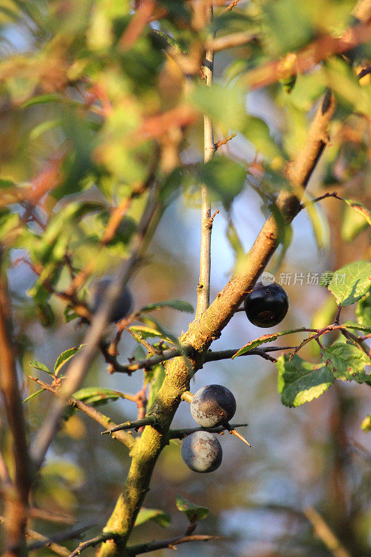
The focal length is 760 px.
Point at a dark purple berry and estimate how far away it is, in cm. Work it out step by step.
Position in the image: (213, 406)
Edge pixels: (192, 415), (234, 397)
Size in the image = sqrt((234 - 192)**2 + (415 - 397)**2) = 46 px
Actual size ~ 1.2 cm
Depth = focal length * actual size / size in the image = 760 * 1.2 / 46 = 19.8 cm
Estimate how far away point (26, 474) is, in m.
0.150
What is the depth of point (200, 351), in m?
0.194
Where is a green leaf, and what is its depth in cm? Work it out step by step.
Position in the image: (265, 340)
Edge pixels: (232, 356), (303, 326)
Size in the image = sqrt((303 - 232)**2 + (356 - 326)**2) = 77 px
Actual size ~ 2.0 cm
Depth = focal length * actual size / size in the image = 760 * 2.0 / 77 = 19.7 cm
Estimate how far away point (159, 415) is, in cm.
20.2
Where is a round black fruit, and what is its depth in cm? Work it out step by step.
Position in the image: (266, 305)
Edge pixels: (250, 321), (282, 287)
Size in the image = sqrt((282 - 250)**2 + (321 - 287)**2) = 47 px
Actual size ~ 1.2 cm
Depth = focal length * actual size / size in the image = 760 * 1.2 / 47 = 19.4 cm
